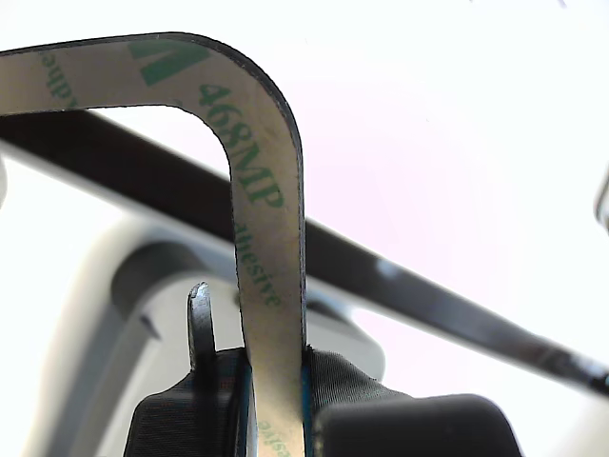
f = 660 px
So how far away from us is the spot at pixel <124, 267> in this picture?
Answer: 34.1cm
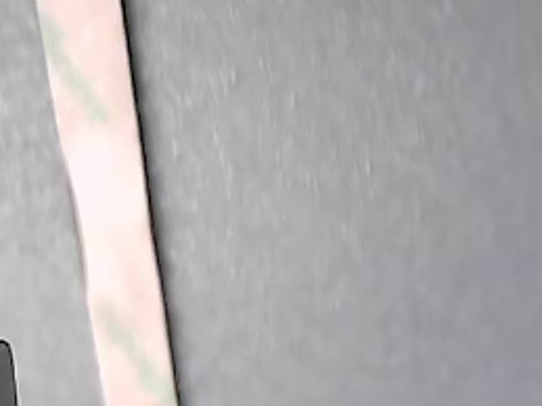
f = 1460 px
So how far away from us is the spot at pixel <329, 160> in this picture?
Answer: 21.2cm
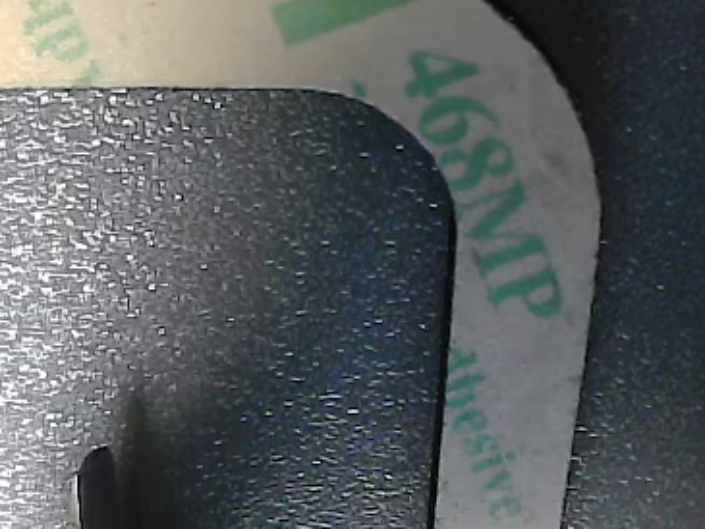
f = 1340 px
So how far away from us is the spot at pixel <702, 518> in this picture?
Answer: 12.1cm
